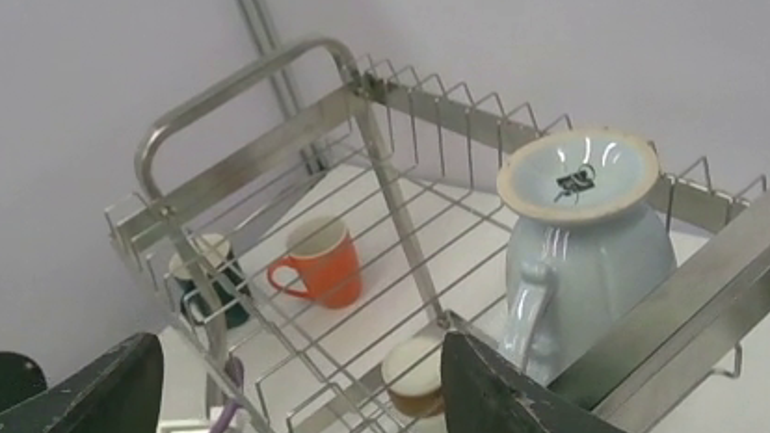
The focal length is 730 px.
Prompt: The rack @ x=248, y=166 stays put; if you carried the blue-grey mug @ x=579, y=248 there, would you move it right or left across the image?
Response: Left.

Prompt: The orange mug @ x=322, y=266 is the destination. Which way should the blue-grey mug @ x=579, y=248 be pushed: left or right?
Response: Left.

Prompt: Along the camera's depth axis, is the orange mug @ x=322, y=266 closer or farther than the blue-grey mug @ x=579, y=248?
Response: Farther.

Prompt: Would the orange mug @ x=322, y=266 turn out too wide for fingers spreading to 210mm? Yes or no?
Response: No.

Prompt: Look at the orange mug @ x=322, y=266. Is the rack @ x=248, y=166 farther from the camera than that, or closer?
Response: Closer.

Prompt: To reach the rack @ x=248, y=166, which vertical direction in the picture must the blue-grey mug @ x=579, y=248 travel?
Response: Up.

